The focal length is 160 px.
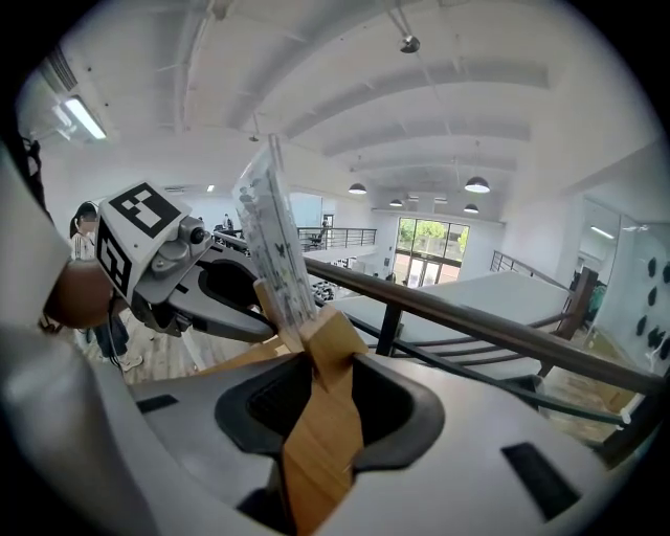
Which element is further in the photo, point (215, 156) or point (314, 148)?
point (314, 148)

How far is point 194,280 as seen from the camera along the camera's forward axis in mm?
115

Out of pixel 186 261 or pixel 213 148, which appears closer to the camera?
pixel 186 261

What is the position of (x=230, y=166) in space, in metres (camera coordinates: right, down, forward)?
(-2.647, -2.738, 3.187)

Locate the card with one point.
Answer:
(274,242)

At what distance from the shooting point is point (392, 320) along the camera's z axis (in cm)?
57.0

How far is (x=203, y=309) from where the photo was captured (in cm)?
10.6

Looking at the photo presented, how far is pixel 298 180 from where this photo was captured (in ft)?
14.57

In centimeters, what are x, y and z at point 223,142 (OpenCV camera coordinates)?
(-269.1, -318.5, 272.9)

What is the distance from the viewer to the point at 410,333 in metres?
2.07

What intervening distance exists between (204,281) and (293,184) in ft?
17.13

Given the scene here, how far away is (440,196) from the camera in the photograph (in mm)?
4902

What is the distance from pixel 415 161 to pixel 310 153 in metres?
3.24

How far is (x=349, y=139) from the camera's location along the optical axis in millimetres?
3640

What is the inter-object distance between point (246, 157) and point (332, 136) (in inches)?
92.98

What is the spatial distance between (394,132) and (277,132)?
9.882 feet

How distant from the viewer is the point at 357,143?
3.72 m

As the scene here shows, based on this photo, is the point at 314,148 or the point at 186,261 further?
the point at 314,148
